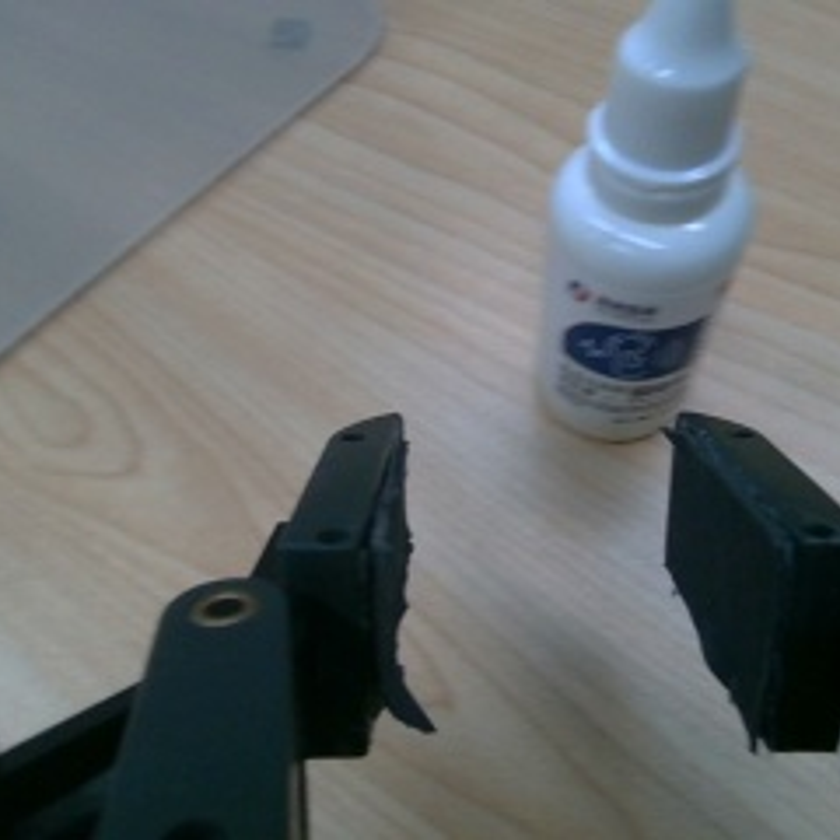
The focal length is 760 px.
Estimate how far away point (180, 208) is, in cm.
18.2
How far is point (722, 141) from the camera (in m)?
0.098
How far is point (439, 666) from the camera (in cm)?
12.8
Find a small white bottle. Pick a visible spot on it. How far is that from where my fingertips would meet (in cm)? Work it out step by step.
Where the fingertips would meet: pixel (534, 464), depth ≈ 11.2 cm
Small white bottle: pixel (652, 201), depth ≈ 10.1 cm
Ahead = object depth − fingertip depth = 10.1 − 11.2 = -1.1 cm
Right of the fingertips ≈ 1.5 cm
Down from the fingertips ≈ -3.6 cm
Distance = √(ahead² + right² + down²) = √((-1.1)² + 1.5² + (-3.6)²) = 4.1 cm
